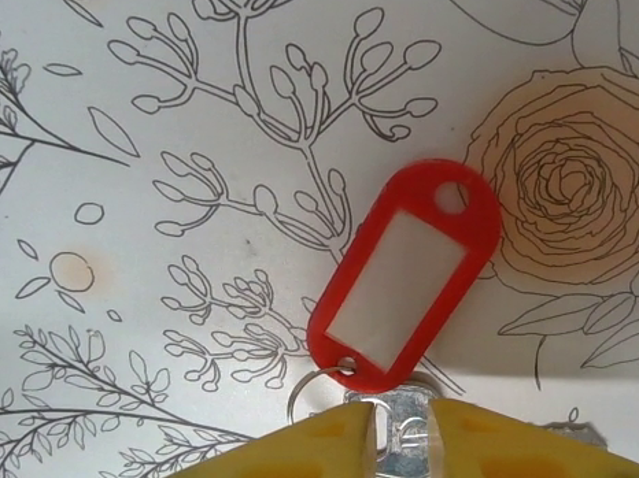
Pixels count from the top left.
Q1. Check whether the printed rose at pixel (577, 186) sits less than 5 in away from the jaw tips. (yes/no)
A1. yes

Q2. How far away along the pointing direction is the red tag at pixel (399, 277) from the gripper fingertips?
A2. 1.4 cm

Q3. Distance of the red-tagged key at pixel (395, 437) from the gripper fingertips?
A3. 2.0 cm

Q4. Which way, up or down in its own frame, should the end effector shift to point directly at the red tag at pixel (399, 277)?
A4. up

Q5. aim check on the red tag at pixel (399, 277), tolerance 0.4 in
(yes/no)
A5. no

